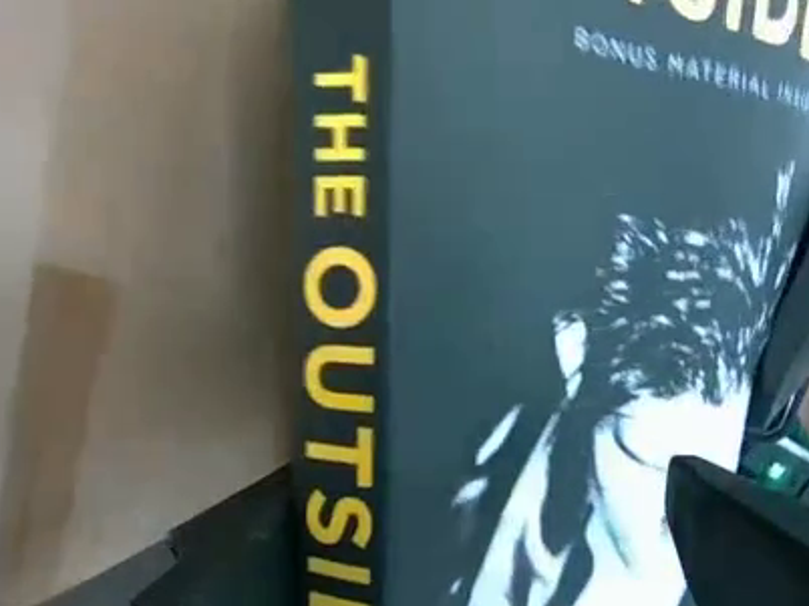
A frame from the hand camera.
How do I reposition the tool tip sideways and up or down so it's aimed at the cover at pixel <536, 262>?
0.004 m right, 0.037 m up

